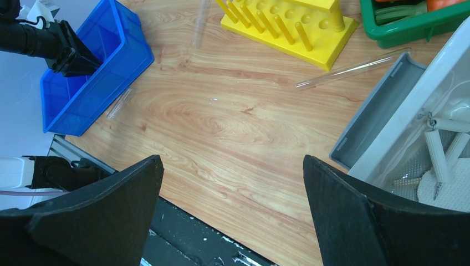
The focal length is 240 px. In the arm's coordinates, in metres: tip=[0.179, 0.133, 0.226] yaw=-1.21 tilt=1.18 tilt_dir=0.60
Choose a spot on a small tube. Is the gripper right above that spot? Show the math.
Small tube: pixel (431, 135)
Where the gripper would land: (307, 176)
Offset right in the image ≈ 0.133 m
Offset up in the image ≈ 0.031 m
Image right, in the arm's axes = (cos(yaw), sin(yaw)) = (cos(-1.21), sin(-1.21)) = (0.353, -0.936)
Image up, in the arm's axes = (-sin(yaw), cos(yaw)) = (0.936, 0.353)
Move = offset right × image right + offset up × image up = 0.133 × (0.353, -0.936) + 0.031 × (0.936, 0.353) = (0.076, -0.114) m
New position = tip + move = (0.179, 0.133) + (0.076, -0.114) = (0.255, 0.019) m
Distance to move = √(0.076² + (-0.114)²) = 0.137 m
Lined up (within 0.02 m)? 0.137 ≥ 0.02, so no
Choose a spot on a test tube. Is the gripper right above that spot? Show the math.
Test tube: pixel (384, 60)
Where the gripper would land: (307, 176)
Offset right in the image ≈ 0.110 m
Offset up in the image ≈ 0.145 m
Image right, in the arm's axes = (cos(yaw), sin(yaw)) = (cos(-1.21), sin(-1.21)) = (0.353, -0.936)
Image up, in the arm's axes = (-sin(yaw), cos(yaw)) = (0.936, 0.353)
Move = offset right × image right + offset up × image up = 0.110 × (0.353, -0.936) + 0.145 × (0.936, 0.353) = (0.175, -0.052) m
New position = tip + move = (0.179, 0.133) + (0.175, -0.052) = (0.354, 0.081) m
Distance to move = √(0.175² + (-0.052)²) = 0.183 m
Lined up (within 0.02 m)? 0.183 ≥ 0.02, so no
